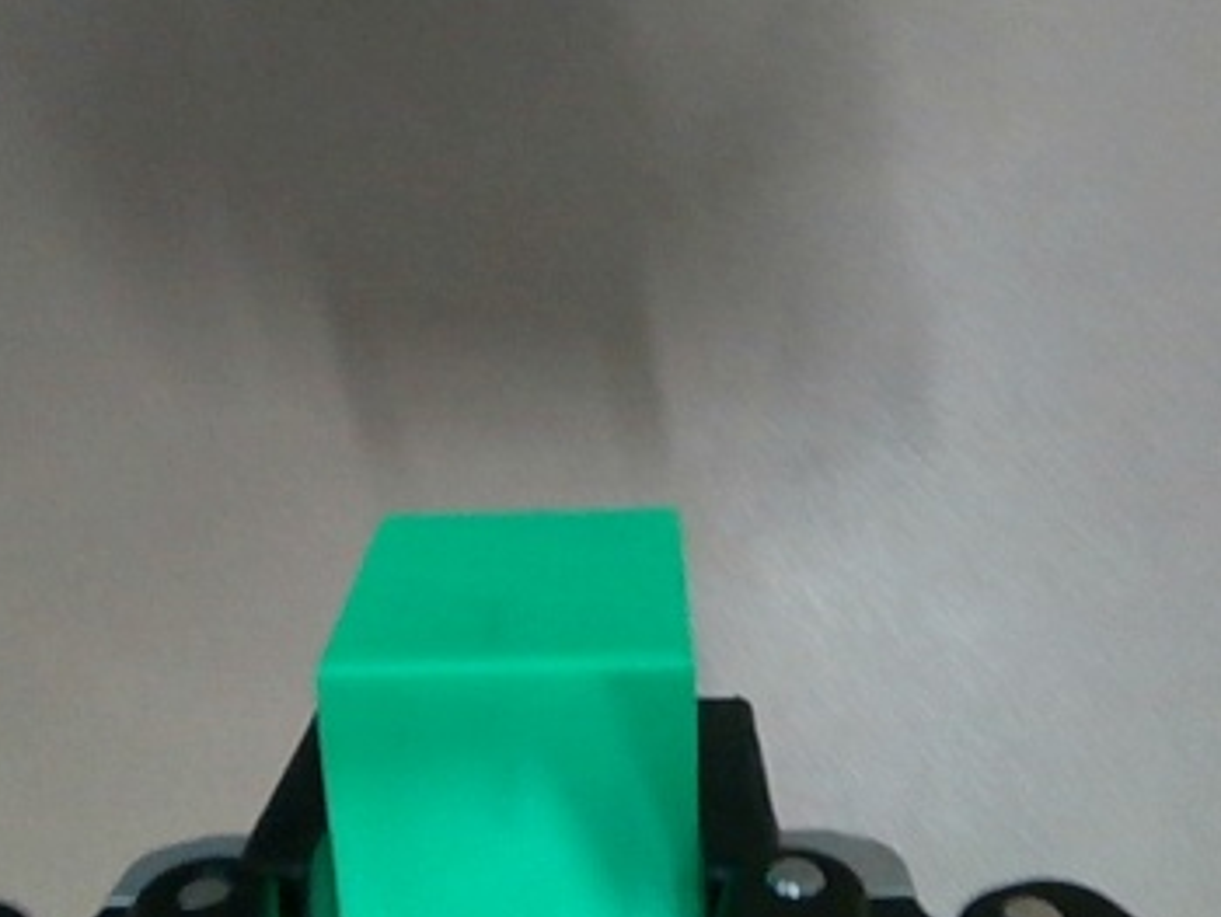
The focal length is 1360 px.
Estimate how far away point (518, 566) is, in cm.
14.6
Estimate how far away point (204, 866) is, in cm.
11.8
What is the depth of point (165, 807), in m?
0.236
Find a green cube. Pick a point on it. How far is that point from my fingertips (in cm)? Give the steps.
Where the fingertips would meet: at (533, 768), depth ≈ 16.4 cm
Green cube: at (514, 782), depth ≈ 12.4 cm
Forward = object depth - fingertip depth = 12.4 - 16.4 = -4.0 cm
Right of the fingertips ≈ 0.1 cm
Down from the fingertips ≈ -1.3 cm
Straight-line distance = sqrt(forward^2 + right^2 + down^2) = sqrt((-4.0)^2 + 0.1^2 + (-1.3)^2) = 4.2 cm
